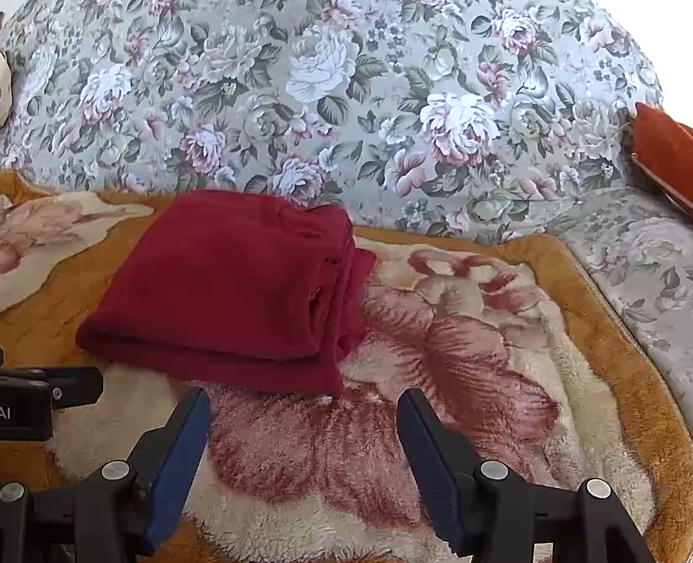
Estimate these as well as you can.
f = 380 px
Does this frame include the can? (Y/N)
Answer:
N
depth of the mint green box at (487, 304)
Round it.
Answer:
I don't see any mint green box in this image.
How far away from the viewer does point (571, 317) sit? Round it.
Answer:
34 centimeters
distance point (410, 142) and point (441, 319)
Round it.
Answer:
29 centimeters
Estimate the camera's range to the floral sofa at (325, 68). Round it.
Answer:
51 centimeters
